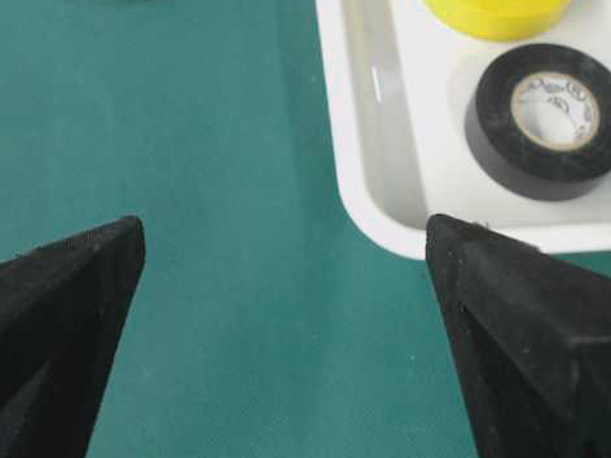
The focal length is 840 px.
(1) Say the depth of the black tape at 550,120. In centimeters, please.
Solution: 35.8 cm
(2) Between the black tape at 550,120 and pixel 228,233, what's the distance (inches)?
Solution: 5.7 in
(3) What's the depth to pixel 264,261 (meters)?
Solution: 0.328 m
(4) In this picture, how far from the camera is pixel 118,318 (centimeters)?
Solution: 14.3 cm
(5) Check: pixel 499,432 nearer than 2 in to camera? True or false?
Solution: False
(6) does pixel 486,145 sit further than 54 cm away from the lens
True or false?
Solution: False
